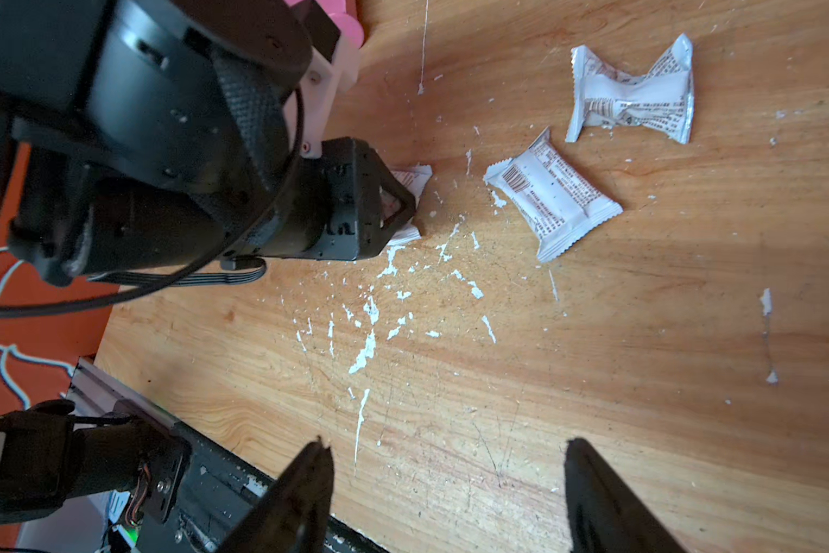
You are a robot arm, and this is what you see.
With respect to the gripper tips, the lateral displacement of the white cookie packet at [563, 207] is 3 inches to the right.
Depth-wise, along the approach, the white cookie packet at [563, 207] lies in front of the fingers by 6 inches.
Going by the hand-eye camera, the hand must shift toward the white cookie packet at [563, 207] up.
